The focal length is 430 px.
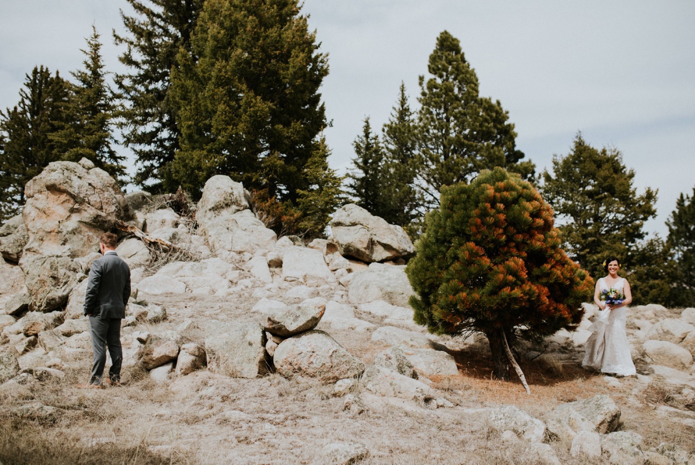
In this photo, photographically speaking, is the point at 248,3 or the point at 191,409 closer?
the point at 191,409

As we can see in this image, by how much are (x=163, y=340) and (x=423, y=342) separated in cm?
443

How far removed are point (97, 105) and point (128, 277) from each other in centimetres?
1852

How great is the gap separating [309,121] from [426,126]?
5842mm

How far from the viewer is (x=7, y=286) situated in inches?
491

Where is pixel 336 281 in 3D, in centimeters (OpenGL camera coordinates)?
(-31, -142, -1250)

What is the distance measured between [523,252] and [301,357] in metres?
3.88

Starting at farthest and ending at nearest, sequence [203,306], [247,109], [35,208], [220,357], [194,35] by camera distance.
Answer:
1. [194,35]
2. [247,109]
3. [35,208]
4. [203,306]
5. [220,357]

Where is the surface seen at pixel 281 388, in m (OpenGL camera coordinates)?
(-0.85, -2.01, -5.56)

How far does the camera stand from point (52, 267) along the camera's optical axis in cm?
941

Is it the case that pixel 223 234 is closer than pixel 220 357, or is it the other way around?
pixel 220 357

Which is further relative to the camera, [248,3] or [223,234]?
[248,3]

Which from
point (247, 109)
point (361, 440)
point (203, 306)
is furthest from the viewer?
point (247, 109)

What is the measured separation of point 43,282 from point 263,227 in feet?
22.6

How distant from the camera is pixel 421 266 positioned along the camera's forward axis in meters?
7.49

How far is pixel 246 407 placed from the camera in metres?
4.96

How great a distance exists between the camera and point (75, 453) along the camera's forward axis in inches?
134

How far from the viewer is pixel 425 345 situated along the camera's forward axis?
7898 mm

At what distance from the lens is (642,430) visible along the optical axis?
532 cm

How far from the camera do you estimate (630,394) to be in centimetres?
683

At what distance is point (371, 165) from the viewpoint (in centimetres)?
2181

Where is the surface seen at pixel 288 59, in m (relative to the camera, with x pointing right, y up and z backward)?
(-2.59, 7.53, -18.86)

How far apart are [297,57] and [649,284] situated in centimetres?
1864
